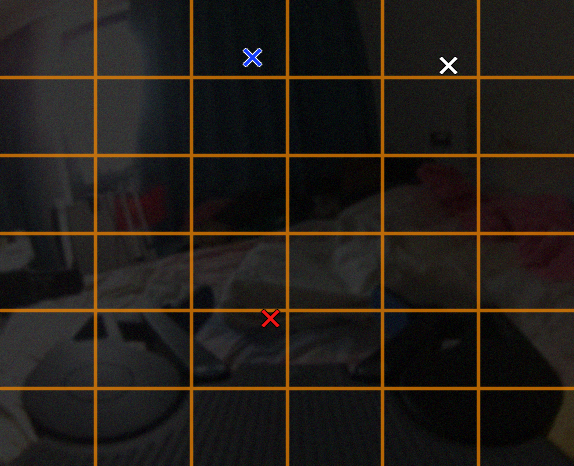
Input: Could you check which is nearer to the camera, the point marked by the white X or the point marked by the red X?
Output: The point marked by the red X
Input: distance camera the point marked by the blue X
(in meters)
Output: 1.64 m
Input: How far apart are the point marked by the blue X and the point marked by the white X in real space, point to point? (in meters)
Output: 1.28 m
